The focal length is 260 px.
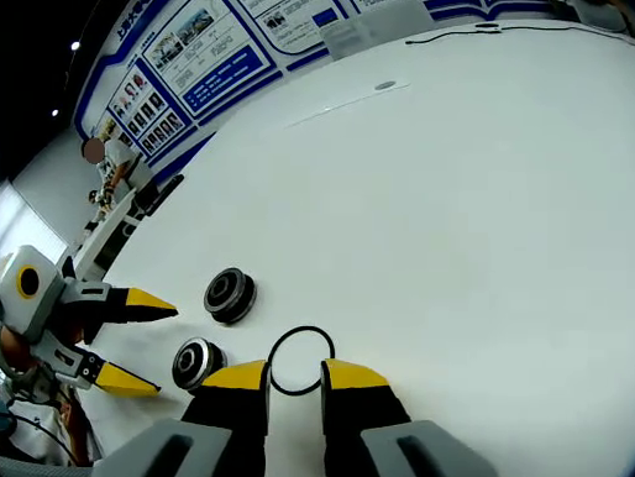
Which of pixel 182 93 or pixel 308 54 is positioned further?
pixel 182 93

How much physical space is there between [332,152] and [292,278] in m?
0.171

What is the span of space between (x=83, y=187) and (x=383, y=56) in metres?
4.510

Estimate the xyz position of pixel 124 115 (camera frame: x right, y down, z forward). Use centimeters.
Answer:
(-250.3, -164.4, 245.5)

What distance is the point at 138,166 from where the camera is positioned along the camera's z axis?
1833mm

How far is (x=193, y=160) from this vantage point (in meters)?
0.784

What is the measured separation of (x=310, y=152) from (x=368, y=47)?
0.775 metres

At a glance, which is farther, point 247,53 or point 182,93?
point 182,93

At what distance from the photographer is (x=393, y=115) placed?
0.947 feet

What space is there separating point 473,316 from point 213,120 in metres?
2.914

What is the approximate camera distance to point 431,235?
0.153 metres

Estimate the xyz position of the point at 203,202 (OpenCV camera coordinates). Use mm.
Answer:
(-193, -62, 411)

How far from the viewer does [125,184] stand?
5.917 ft

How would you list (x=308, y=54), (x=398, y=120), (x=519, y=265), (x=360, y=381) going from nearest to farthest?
(x=360, y=381)
(x=519, y=265)
(x=398, y=120)
(x=308, y=54)

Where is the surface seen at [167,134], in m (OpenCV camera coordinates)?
(-1.821, -1.300, 2.646)

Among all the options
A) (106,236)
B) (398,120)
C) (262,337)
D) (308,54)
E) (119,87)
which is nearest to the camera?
(262,337)

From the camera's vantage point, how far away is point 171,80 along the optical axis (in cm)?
205.6

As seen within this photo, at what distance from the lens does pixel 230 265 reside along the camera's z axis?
0.239 meters

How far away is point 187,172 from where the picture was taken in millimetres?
688

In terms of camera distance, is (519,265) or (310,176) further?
(310,176)

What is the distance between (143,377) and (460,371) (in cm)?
25.9

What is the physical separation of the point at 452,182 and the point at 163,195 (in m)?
0.699

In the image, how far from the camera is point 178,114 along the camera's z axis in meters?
2.403
